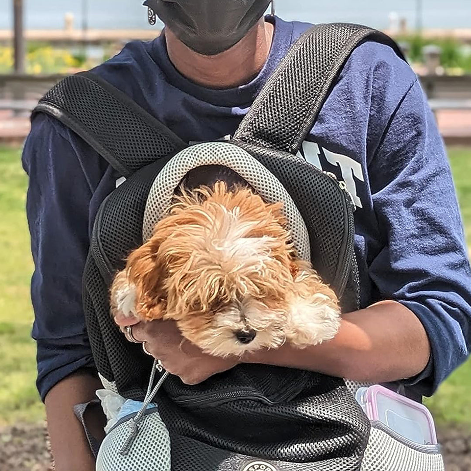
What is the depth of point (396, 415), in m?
2.080
